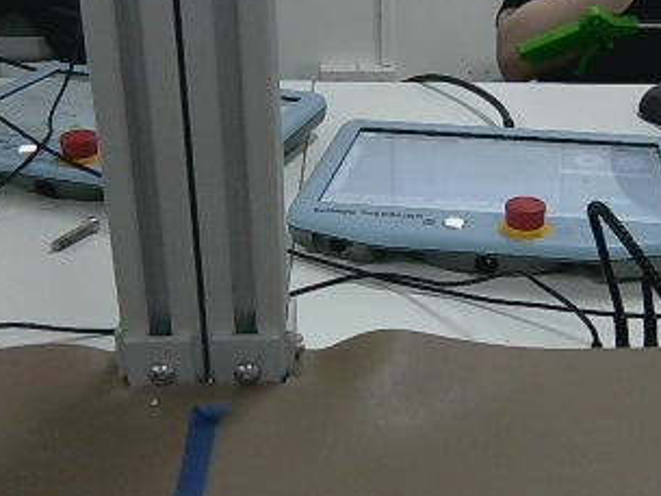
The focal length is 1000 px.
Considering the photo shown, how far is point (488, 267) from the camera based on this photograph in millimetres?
703

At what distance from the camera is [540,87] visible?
43.08 inches

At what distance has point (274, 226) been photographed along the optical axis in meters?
0.380

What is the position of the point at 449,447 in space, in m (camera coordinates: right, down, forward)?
(0.045, 0.075, 0.377)

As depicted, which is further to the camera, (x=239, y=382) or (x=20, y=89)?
(x=20, y=89)

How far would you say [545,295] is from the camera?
2.235ft

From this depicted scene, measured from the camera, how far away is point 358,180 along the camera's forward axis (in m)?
0.797

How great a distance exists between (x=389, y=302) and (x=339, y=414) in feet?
0.969

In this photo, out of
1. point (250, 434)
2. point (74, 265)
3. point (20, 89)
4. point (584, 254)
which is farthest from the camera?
point (20, 89)

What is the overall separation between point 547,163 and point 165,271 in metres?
0.498

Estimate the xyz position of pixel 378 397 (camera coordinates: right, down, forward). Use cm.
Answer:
(1.9, 6.0, 40.3)

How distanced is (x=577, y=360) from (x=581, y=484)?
8.1cm

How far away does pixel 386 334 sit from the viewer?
0.430 meters

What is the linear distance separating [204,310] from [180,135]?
0.238 feet

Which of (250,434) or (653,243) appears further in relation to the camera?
(653,243)

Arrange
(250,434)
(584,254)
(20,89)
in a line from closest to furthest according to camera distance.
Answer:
(250,434) < (584,254) < (20,89)

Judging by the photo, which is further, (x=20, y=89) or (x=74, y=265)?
(x=20, y=89)

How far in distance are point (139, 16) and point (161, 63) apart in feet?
0.056

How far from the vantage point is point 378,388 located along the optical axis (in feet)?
1.338

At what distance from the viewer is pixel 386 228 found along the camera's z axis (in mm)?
710

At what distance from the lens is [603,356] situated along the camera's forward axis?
42.8 cm

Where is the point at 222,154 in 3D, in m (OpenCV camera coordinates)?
(-0.038, -0.034, 0.367)

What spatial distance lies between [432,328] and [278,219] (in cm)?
29.5
